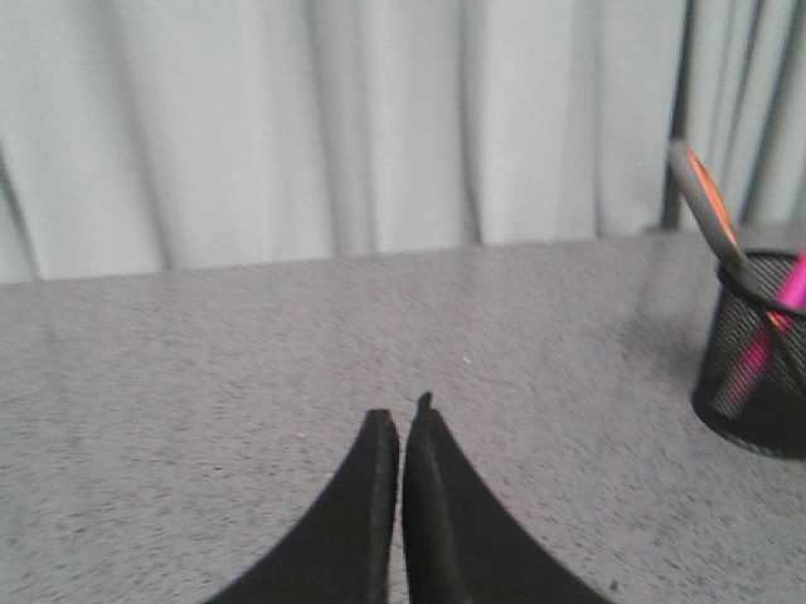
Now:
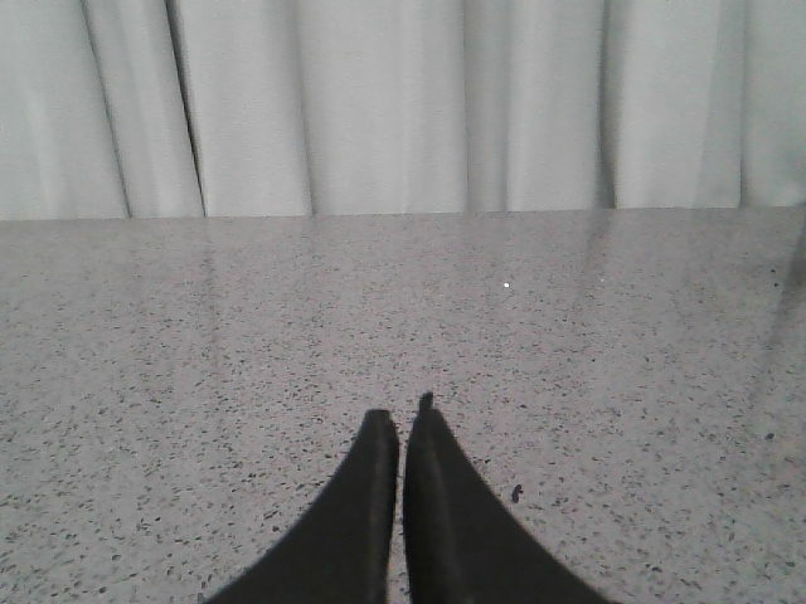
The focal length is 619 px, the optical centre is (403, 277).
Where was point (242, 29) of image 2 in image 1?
[59, 74]
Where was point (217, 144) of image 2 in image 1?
[42, 199]
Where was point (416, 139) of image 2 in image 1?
[274, 185]
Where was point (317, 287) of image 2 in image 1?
[169, 388]
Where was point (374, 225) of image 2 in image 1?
[235, 280]
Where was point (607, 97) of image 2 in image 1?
[470, 131]
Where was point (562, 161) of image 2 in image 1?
[428, 198]
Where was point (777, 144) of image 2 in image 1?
[628, 167]
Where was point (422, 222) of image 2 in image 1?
[287, 271]
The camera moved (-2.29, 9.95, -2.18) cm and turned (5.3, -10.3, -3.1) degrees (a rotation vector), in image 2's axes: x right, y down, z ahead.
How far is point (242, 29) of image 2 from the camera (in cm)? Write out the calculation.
Match in image 1: (59, 74)
Lens distortion: small
Corrected for the turn = (59, 74) rotated by (-5.3, 10.3, 3.1) degrees = (208, 135)
Parallax in y = 135 - 29 = 106 px
Pixels from centre = 135 - 277 = -142 px
Depth = (focal length * move down - pixels from centre * move ahead) / parallax = (619 * 9.95 - (-142) * (-2.18)) / 106 = (6159.05 - 309.56) / 106 = 5849.49 / 106 = 55.2 cm
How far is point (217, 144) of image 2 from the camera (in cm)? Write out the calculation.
Match in image 1: (42, 199)
Lens distortion: small
Corrected for the turn = (42, 199) rotated by (-5.3, 10.3, 3.1) degrees = (183, 246)
Parallax in y = 246 - 144 = 102 px
Pixels from centre = 246 - 277 = -31 px
Depth = (focal length * move down - pixels from centre * move ahead) / parallax = (619 * 9.95 - (-31) * (-2.18)) / 102 = (6159.05 - 67.58) / 102 = 6091.47 / 102 = 59.7 cm
